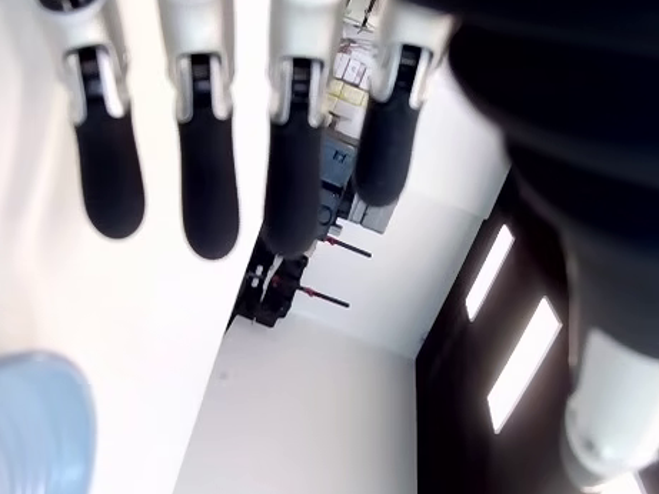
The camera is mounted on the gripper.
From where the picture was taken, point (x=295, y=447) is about 4.06 m away.
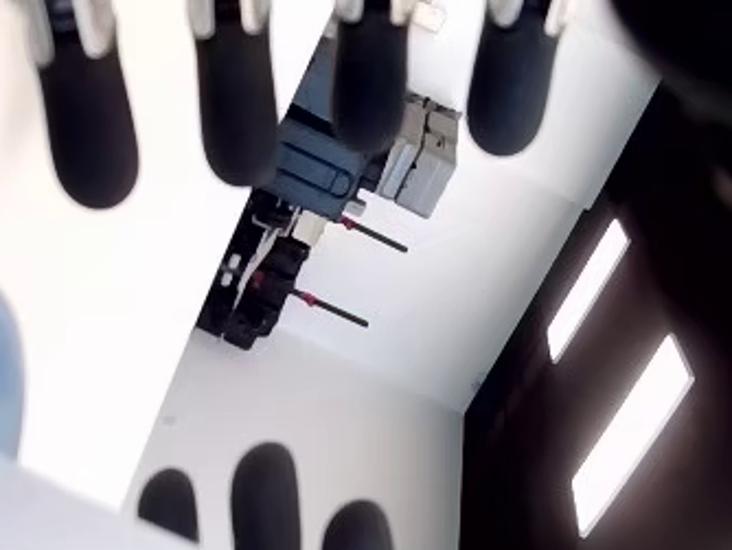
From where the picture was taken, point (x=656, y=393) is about 3.70 m away.
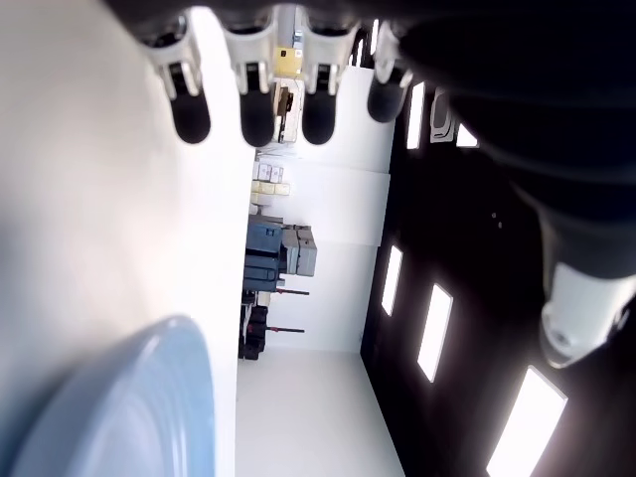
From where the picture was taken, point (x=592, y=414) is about 1.88 m away.
